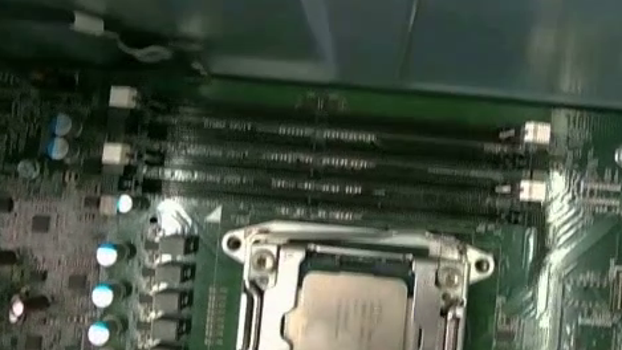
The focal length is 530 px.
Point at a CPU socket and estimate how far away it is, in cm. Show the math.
Position in the image: (346, 302)
Endpoints: (239, 318), (463, 338)
Apparent size = √((463 - 239)² + (338 - 318)²) = 225 px
Real size ≈ 8.3 cm
Depth = focal length × real size / apparent size = 530 × 8.3 / 225 = 19.6 cm
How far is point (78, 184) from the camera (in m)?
0.200
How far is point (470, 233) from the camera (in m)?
0.199
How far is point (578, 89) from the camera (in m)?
0.181
